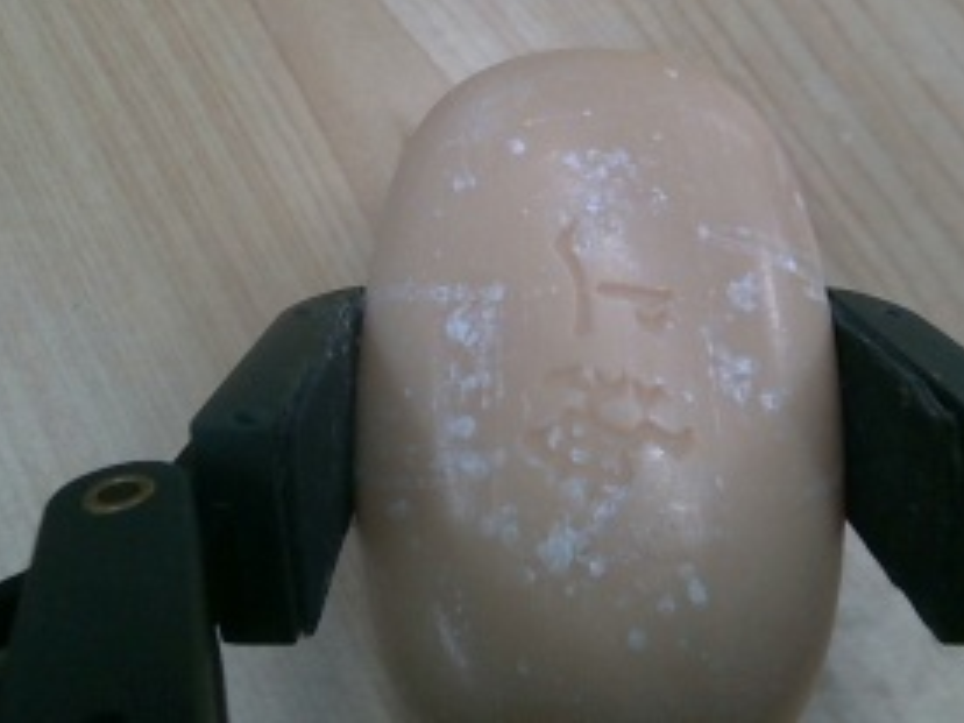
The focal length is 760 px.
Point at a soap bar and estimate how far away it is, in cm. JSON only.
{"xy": [599, 504], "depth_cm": 6.8}
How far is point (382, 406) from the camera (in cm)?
7.7
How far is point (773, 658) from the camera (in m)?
0.070
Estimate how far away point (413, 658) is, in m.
0.072
